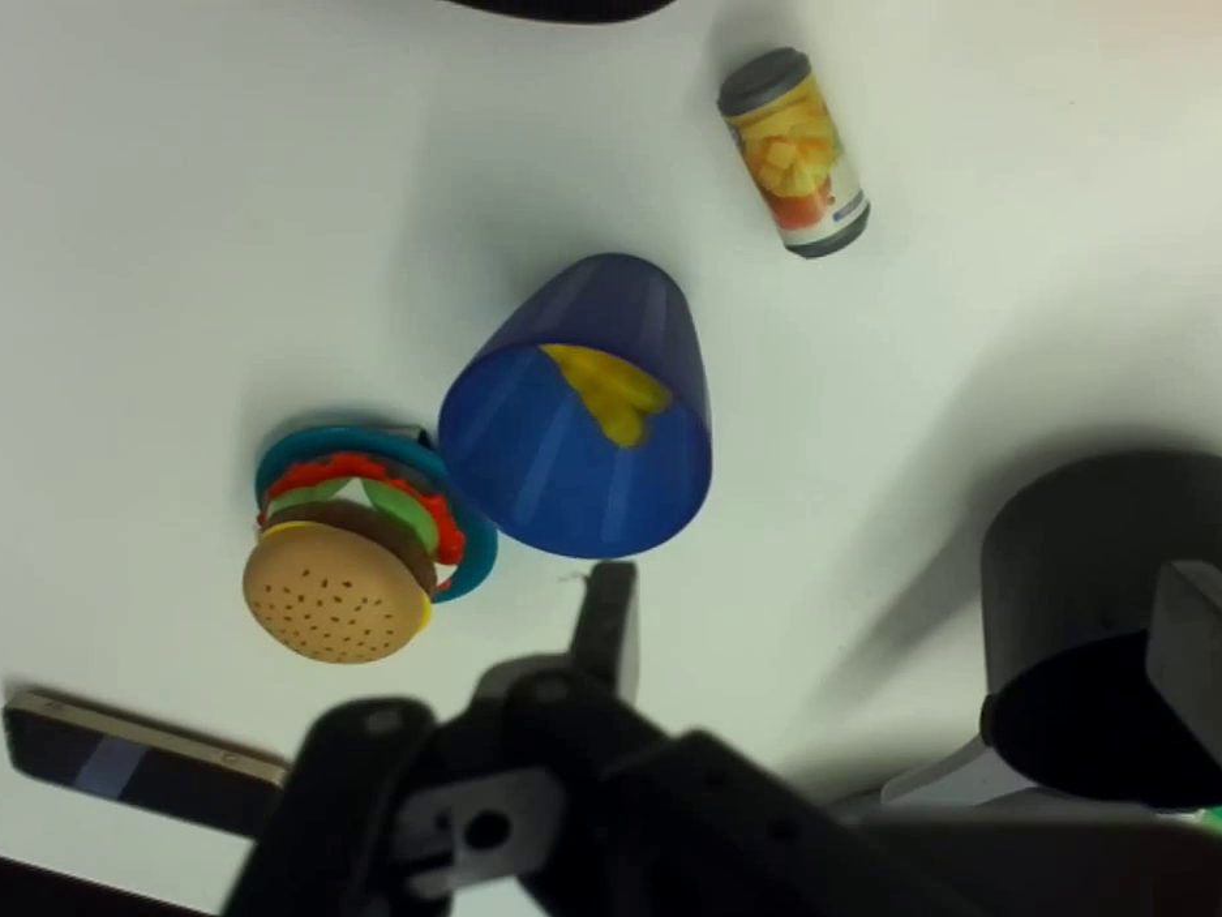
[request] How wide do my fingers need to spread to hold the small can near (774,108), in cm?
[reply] 2.7
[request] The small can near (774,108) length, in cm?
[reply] 5.6
